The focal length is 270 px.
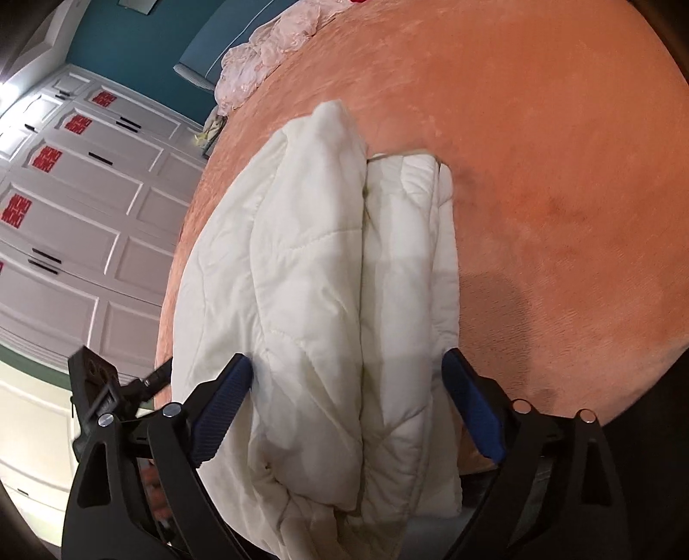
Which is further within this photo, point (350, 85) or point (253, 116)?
point (253, 116)

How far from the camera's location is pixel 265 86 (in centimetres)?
90.2

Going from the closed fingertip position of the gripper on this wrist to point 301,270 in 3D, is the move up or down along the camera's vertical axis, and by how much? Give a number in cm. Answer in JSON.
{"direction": "up", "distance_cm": 4.0}

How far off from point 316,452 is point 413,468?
38mm

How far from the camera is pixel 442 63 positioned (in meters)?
0.194

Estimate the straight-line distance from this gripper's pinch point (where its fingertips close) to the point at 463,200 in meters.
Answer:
0.109

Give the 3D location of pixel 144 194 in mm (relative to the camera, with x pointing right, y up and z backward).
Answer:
(-1246, 534, -1246)

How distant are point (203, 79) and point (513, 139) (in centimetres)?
205.0

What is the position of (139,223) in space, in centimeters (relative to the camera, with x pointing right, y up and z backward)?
(-119.1, 32.5, -117.9)

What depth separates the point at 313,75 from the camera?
46.1 centimetres

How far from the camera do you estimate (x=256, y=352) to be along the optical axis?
0.113 meters

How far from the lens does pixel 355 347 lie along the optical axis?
9.9 cm

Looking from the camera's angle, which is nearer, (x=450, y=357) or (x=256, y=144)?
(x=450, y=357)

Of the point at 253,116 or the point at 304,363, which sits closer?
the point at 304,363

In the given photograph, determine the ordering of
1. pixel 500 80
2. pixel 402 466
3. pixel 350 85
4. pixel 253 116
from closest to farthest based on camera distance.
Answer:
pixel 402 466
pixel 500 80
pixel 350 85
pixel 253 116

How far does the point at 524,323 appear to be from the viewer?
98mm

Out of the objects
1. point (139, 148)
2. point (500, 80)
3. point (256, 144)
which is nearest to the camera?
point (500, 80)

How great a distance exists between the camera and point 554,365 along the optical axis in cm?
8.2

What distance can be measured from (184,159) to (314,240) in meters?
2.085

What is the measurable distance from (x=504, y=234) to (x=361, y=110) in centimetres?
23.1

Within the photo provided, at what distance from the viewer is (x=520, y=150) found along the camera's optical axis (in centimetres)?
12.0

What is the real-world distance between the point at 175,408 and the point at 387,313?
0.277 ft

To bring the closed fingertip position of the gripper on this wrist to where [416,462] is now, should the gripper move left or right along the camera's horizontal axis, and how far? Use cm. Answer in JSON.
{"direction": "right", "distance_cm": 2.6}

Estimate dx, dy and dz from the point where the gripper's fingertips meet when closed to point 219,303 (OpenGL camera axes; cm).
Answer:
(-7.0, 2.4, -0.5)

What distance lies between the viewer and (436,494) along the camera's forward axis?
7.5 cm

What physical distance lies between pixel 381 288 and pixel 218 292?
0.090 m

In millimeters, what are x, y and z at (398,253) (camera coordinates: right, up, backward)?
(23, 11, -110)
